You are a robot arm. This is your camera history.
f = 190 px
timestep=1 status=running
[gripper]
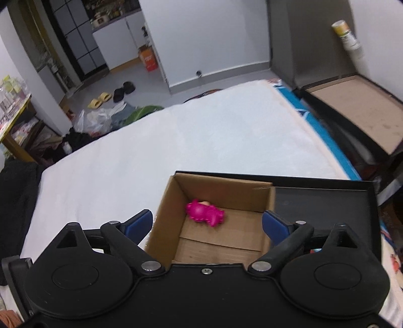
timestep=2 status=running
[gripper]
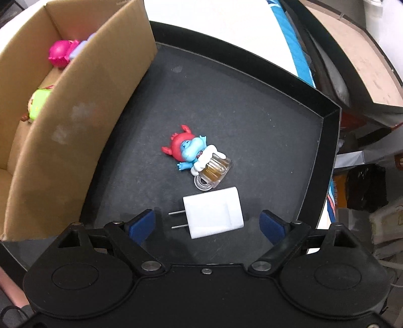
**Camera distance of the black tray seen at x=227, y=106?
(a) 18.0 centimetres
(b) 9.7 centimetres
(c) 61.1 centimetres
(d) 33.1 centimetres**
a

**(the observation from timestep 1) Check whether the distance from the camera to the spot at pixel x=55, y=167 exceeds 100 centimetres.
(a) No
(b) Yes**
a

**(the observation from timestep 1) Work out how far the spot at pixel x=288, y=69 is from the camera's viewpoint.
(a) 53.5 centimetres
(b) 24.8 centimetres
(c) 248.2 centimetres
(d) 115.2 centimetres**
d

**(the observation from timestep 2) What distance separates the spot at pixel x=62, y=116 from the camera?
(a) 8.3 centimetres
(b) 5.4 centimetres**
a

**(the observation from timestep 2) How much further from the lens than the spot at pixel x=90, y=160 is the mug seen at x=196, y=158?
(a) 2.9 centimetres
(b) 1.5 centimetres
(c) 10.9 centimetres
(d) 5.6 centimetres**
a

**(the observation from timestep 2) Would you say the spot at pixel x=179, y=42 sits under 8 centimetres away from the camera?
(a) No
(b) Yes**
a

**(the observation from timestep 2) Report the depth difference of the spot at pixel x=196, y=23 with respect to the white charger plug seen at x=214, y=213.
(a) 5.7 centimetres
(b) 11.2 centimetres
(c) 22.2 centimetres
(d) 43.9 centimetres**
a

